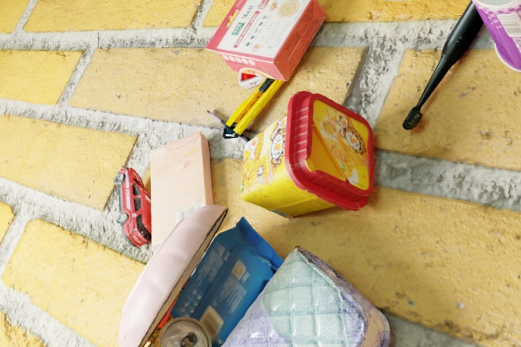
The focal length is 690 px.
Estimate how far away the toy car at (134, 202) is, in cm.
98.1
